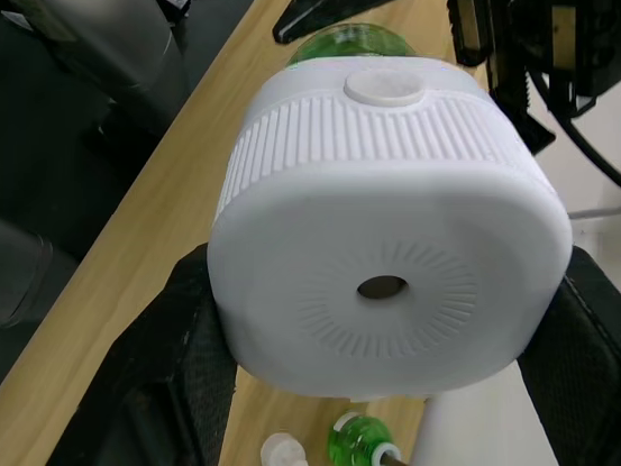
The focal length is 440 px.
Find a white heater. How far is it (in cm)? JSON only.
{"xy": [391, 276], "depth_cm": 7.4}
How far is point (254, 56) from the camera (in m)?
0.36
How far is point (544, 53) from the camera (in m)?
0.12
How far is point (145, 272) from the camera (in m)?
0.30
